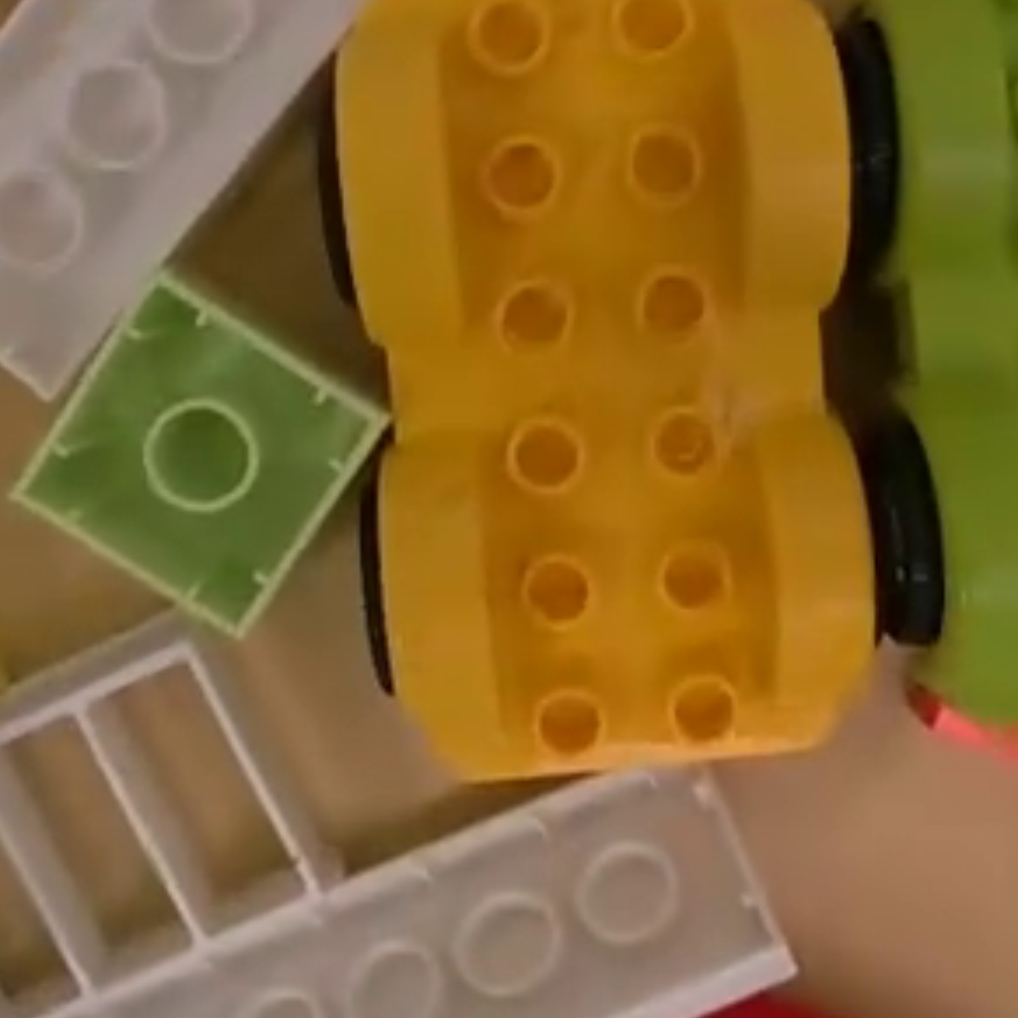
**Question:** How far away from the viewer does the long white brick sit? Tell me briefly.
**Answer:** Roughly 17 centimeters from the viewpoint.

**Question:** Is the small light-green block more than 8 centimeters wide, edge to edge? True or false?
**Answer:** false

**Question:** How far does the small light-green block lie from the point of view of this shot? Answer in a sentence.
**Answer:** I'd estimate 16 centimeters.

